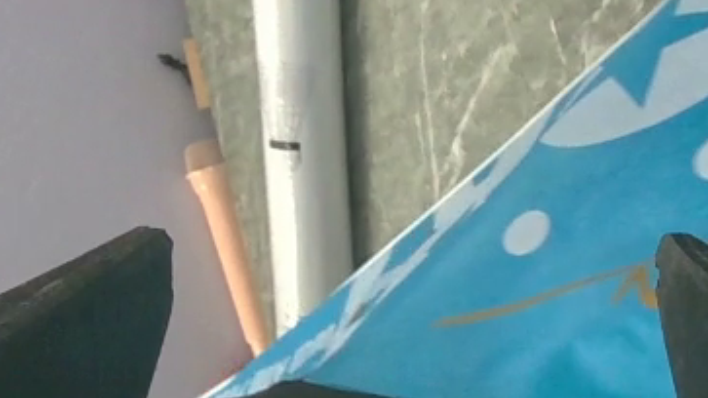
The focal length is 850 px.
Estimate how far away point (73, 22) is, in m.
0.86
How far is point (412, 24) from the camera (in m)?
0.57
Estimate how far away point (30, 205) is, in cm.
80.7
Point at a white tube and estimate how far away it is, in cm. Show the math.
Location: (299, 63)
Endpoints: (261, 91), (344, 87)
Span in the image = √((344 − 261)² + (91 − 87)²) = 83 px
True span ≈ 6.0 cm
Depth = focal length × true span ÷ span in the image = 850 × 6.0 ÷ 83 = 61.4 cm
